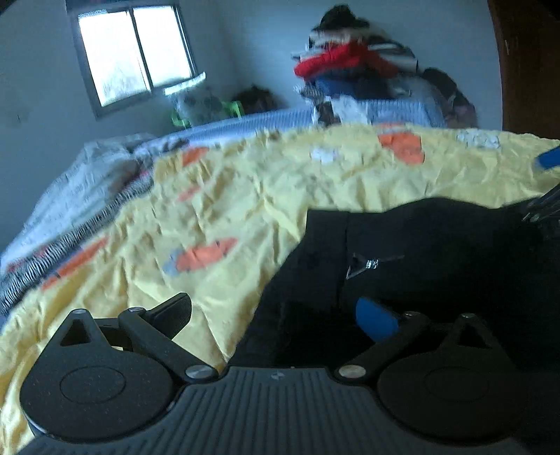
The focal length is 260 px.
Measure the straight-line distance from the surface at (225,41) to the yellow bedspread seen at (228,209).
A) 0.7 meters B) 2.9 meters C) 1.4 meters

B

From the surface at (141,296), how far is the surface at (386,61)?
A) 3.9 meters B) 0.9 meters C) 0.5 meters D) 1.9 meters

D

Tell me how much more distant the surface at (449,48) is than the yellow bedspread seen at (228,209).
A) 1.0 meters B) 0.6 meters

A

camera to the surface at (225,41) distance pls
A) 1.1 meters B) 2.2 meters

B

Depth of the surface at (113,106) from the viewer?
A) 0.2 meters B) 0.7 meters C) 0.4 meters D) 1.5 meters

D

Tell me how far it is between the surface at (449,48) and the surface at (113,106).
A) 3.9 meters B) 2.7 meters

B

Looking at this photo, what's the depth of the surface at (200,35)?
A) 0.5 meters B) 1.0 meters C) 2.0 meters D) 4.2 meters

C

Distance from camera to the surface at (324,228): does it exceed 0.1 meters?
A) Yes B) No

A

